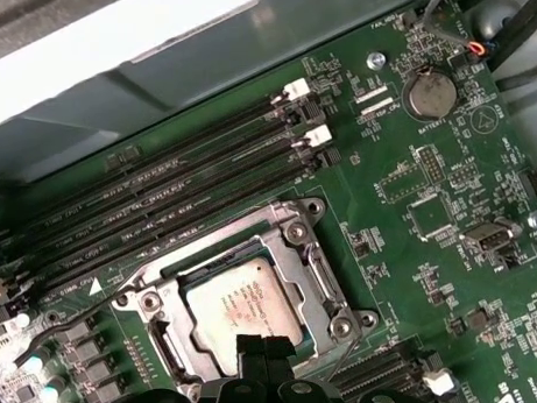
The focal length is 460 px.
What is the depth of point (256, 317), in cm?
19.6
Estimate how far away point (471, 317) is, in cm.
20.3
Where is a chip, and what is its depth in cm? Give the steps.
Pixel: (244, 299)
Endpoints: (197, 338), (285, 296)
Size in the image = √((285 − 197)² + (338 − 296)²) = 98 px
Physical size ≈ 4.2 cm
Depth = focal length × physical size / size in the image = 460 × 4.2 / 98 = 19.7 cm
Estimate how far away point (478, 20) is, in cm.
21.5
